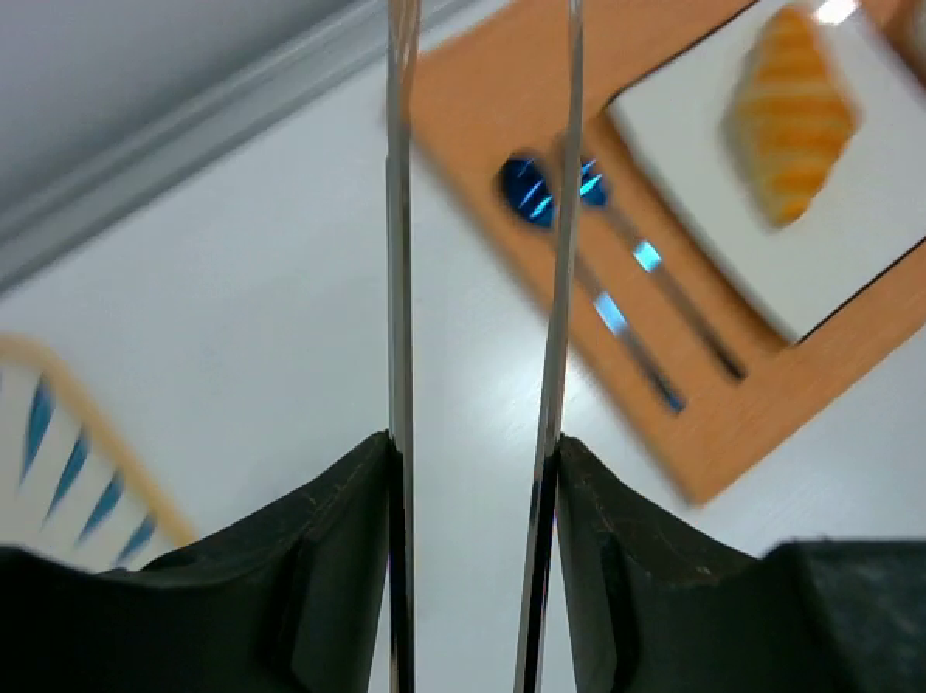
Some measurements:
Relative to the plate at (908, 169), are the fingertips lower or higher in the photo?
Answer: lower
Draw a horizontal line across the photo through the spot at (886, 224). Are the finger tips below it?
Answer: yes
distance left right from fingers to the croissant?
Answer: right by 0.20 m
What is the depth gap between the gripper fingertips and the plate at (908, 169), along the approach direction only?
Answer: 0.31 m
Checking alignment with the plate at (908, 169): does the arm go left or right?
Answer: right
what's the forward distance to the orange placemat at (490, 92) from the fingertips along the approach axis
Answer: 0.34 m
